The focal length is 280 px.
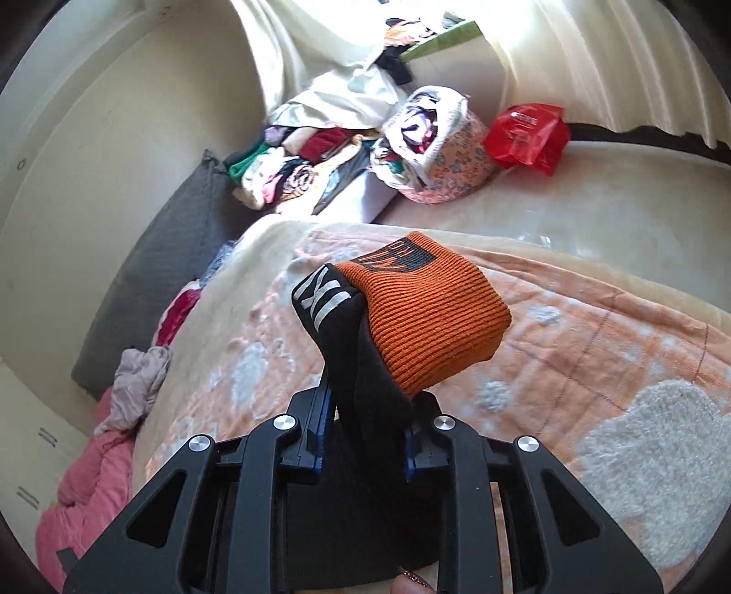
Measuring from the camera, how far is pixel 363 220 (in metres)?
1.419

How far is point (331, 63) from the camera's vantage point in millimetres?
1266

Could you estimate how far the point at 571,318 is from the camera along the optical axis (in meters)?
0.138

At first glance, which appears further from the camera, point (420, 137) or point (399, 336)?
point (420, 137)

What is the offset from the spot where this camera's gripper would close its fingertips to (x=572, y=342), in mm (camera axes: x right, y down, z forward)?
(122, -11, 1)

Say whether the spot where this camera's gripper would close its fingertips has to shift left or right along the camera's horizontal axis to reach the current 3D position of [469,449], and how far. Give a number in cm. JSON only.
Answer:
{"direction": "right", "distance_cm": 2.7}

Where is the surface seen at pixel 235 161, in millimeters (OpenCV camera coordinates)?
(-751, -812, 1385)

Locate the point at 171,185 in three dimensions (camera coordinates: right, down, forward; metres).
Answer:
(-1.459, -0.867, 1.642)

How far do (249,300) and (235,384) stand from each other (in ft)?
0.908

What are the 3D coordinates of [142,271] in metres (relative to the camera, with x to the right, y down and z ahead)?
(-1.567, -0.202, 1.532)

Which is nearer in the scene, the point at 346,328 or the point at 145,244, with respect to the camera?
the point at 346,328

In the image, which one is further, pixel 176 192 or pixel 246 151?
pixel 176 192

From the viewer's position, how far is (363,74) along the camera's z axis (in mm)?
1210

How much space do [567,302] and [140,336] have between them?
2275 mm

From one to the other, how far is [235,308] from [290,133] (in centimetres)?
116.3

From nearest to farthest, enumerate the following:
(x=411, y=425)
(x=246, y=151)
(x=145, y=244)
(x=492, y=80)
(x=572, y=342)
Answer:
1. (x=411, y=425)
2. (x=572, y=342)
3. (x=492, y=80)
4. (x=246, y=151)
5. (x=145, y=244)

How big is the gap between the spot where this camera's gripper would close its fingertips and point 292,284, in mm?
382

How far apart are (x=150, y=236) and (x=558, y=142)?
2.430m

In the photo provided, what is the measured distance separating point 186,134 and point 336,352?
240.4 centimetres

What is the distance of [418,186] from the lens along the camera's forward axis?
110.5 centimetres

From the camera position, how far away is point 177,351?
102.2 centimetres

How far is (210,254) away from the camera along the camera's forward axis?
169.6 cm

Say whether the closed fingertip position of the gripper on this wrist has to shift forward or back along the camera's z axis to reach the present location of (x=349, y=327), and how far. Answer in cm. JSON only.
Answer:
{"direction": "back", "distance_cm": 4.1}

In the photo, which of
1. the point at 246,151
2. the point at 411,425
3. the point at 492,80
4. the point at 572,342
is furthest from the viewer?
the point at 246,151

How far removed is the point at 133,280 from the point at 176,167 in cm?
90.5

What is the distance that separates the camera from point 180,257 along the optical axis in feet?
5.314

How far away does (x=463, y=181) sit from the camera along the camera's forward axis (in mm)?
1092
